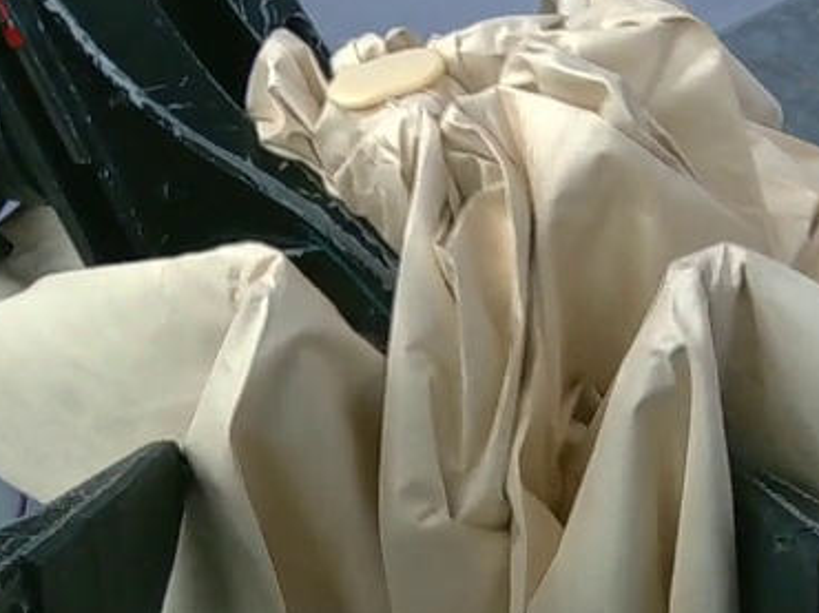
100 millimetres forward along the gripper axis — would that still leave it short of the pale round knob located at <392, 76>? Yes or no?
no

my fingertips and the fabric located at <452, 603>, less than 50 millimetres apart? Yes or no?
yes

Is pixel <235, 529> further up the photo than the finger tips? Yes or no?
no

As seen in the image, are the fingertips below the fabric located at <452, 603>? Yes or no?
no

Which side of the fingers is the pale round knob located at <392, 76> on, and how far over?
left: 6 millimetres

